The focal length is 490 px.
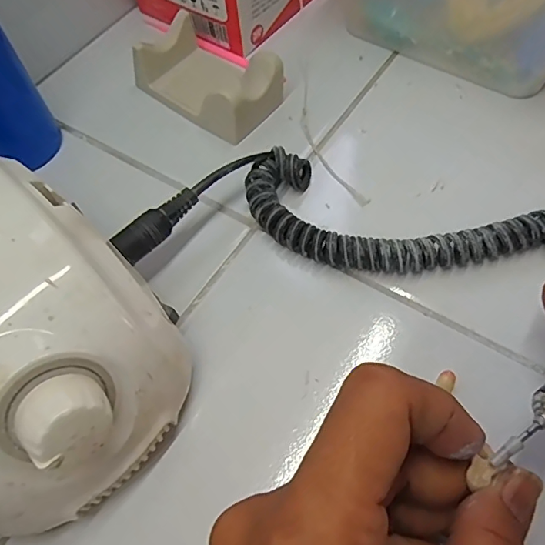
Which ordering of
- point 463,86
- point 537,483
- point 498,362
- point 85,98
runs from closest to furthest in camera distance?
point 537,483 → point 498,362 → point 463,86 → point 85,98

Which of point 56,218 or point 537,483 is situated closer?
point 537,483

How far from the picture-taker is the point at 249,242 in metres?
0.260

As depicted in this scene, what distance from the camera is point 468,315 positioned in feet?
0.756

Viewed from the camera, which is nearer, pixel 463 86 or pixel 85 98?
pixel 463 86

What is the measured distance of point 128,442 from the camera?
0.185 m

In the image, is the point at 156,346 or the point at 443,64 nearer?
the point at 156,346

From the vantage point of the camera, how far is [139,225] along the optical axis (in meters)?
0.229

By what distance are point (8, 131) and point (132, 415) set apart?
184 millimetres

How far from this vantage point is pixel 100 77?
351 millimetres

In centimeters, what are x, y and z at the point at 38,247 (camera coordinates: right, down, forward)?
(-8.2, -0.9, 17.3)

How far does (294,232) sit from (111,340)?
10.7cm

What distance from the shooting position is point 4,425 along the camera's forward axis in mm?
157

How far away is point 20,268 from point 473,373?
0.611 ft

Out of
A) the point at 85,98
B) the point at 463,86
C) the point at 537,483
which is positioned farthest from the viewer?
the point at 85,98

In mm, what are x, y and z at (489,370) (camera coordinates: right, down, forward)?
(96, 43, 216)

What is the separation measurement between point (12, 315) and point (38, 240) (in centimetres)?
2.9

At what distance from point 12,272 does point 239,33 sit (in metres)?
0.230

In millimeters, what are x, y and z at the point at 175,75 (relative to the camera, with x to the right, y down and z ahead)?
(-63, -129, 323)

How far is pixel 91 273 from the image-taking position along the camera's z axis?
7.01 inches

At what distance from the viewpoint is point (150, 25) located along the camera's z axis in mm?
362

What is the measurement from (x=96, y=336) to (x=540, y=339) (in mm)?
189

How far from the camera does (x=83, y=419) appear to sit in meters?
0.154
